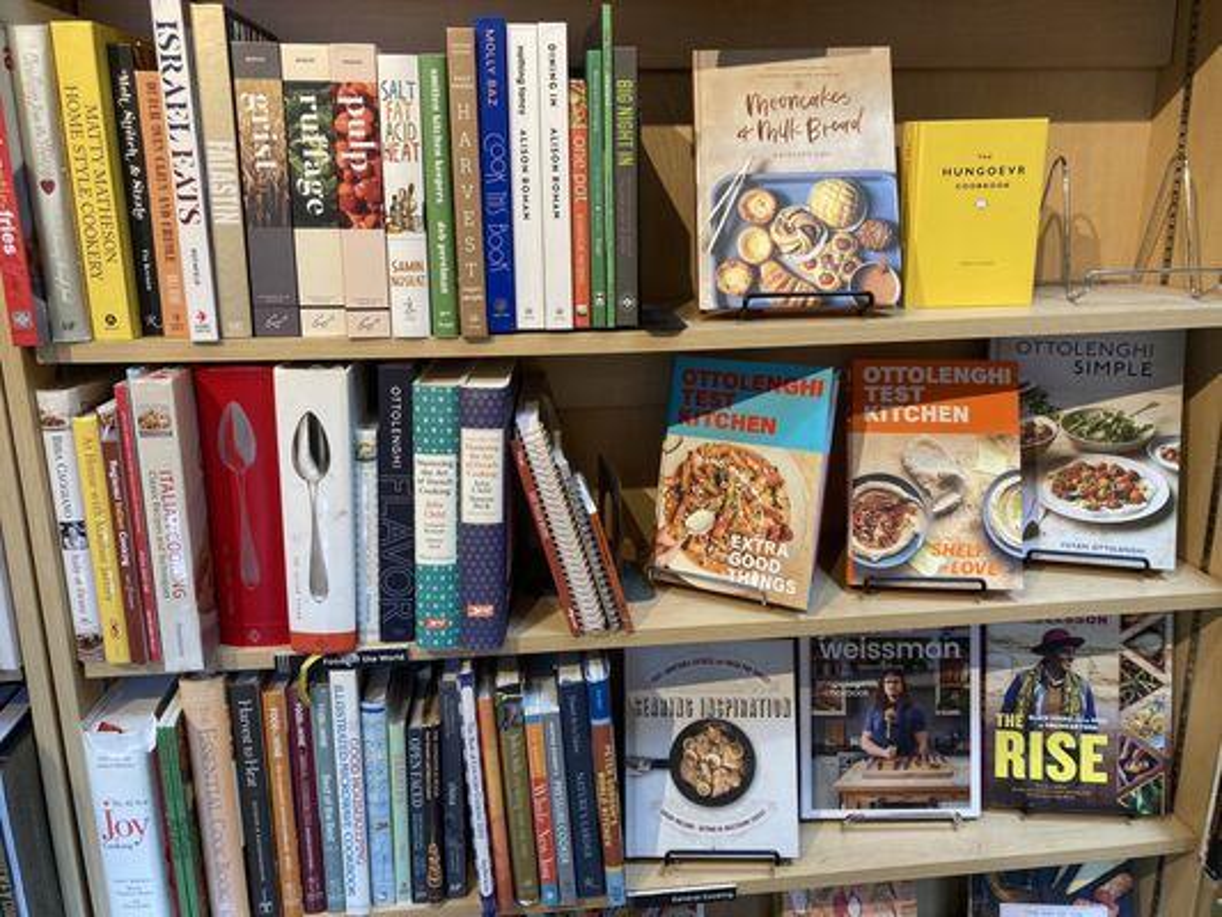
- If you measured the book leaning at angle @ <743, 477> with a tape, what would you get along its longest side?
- 0.23 m.
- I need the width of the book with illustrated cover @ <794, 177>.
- 0.18 m.
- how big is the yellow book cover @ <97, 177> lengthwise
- 0.27 m.
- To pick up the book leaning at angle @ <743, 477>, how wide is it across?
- 0.16 m.
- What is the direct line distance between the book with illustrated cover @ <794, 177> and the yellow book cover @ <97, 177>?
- 0.62 m.
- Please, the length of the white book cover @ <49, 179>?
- 0.27 m.
